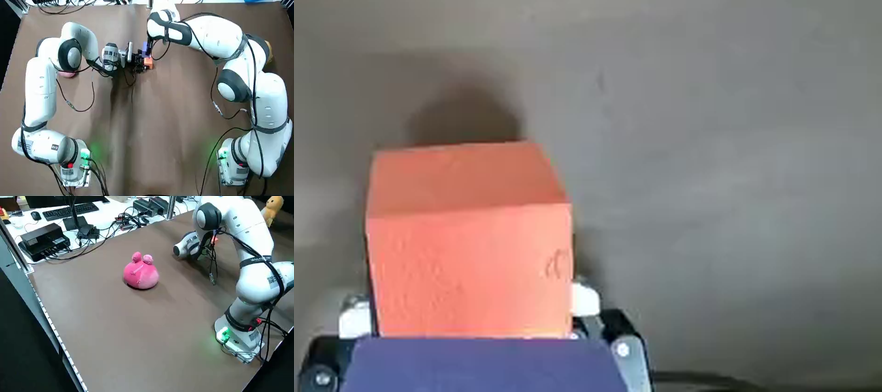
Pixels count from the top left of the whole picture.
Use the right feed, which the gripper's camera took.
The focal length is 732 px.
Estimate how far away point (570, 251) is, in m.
0.198
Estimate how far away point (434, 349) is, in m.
0.158
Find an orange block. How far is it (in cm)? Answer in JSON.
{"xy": [464, 245], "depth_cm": 19.6}
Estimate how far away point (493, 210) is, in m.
0.194
